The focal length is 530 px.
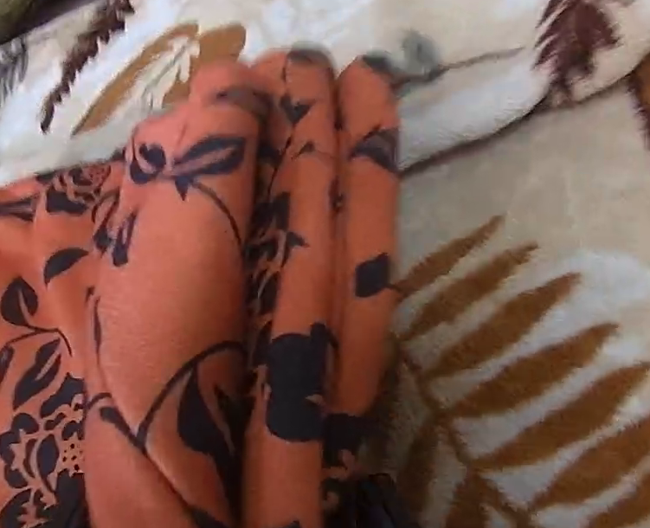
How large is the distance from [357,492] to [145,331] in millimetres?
58

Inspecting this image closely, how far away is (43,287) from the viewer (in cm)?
18.8

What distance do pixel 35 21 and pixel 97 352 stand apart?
0.567 metres

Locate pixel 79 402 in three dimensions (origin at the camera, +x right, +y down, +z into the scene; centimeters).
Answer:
(-7.5, 4.2, 14.7)

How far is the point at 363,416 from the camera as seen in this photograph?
115mm

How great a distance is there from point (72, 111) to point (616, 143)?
35.5cm

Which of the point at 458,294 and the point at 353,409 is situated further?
the point at 458,294

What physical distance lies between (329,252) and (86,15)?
16.07 inches

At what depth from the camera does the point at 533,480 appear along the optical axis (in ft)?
0.411

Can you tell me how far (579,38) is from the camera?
0.535ft

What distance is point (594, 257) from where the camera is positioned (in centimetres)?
15.1

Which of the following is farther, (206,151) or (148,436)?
(206,151)

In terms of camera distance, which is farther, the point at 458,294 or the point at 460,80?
the point at 460,80

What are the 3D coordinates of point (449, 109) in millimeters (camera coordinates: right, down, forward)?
(47, -57, 186)

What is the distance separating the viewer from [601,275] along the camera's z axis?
14.7 cm

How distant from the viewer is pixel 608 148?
16.6 centimetres

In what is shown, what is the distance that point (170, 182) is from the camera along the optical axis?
0.132 metres

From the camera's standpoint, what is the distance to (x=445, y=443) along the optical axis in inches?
5.57

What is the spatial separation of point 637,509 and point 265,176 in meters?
0.134

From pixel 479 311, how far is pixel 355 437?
0.221ft

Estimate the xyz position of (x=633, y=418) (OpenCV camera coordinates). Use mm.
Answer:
(85, 37, 122)

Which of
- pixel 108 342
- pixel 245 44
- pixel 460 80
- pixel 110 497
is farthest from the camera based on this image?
pixel 245 44

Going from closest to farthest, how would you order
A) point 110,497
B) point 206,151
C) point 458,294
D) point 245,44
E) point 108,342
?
point 110,497, point 108,342, point 206,151, point 458,294, point 245,44
